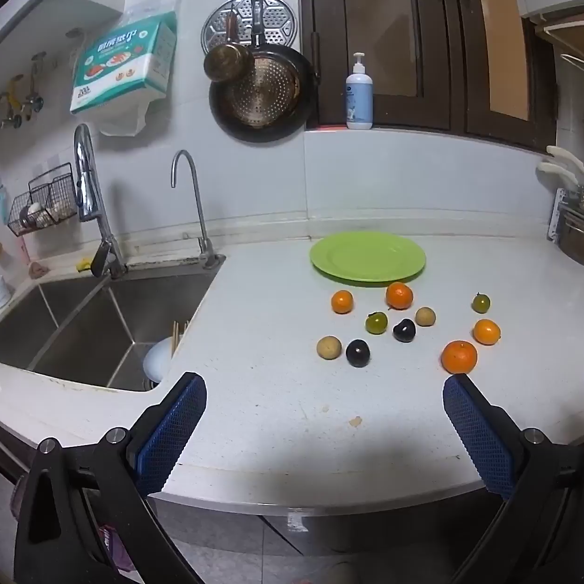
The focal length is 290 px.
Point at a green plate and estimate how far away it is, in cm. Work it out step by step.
Location: (350, 255)
Endpoints: (310, 256), (425, 256)
Span in pixels = 425 − 310 = 115 px
Real span ≈ 21.6 cm
Depth = focal length × real span ÷ span in pixels = 290 × 21.6 ÷ 115 = 54.5 cm
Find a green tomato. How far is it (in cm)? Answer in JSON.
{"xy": [375, 323], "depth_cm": 35.6}
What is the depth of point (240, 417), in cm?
26.0
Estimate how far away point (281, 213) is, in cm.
64.2
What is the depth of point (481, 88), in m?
0.524
